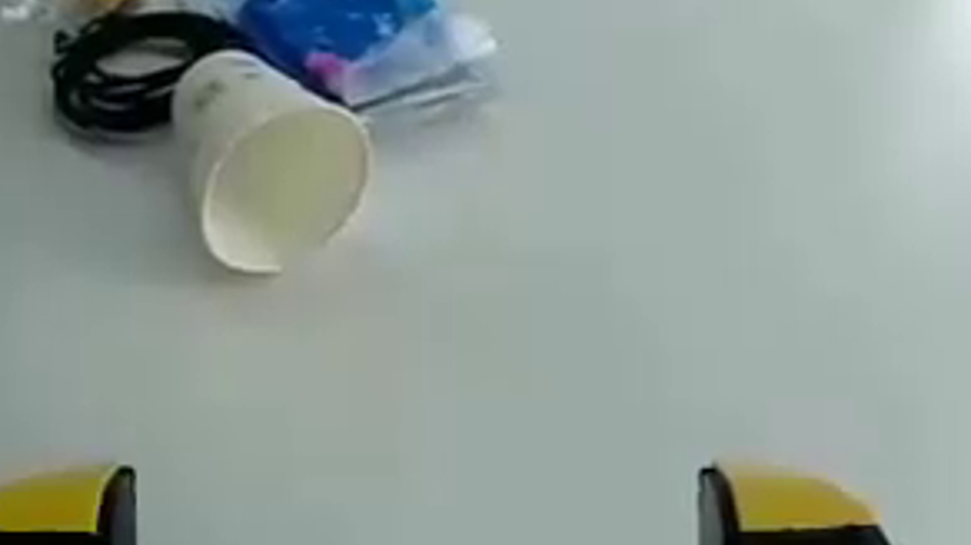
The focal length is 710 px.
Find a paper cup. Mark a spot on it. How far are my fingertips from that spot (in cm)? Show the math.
Where the fingertips would meet: pixel (471, 460), depth ≈ 12.8 cm
Paper cup: pixel (280, 161), depth ≈ 25.8 cm
Forward = object depth - fingertip depth = 25.8 - 12.8 = 13.0 cm
Right of the fingertips ≈ -6.0 cm
Down from the fingertips ≈ -6.0 cm
Total distance = √(forward² + right² + down²) = √(13.0² + (-6.0)² + (-6.0)²) = 15.5 cm
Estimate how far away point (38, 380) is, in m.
0.230
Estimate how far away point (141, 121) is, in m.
0.329
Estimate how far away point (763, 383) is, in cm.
24.7
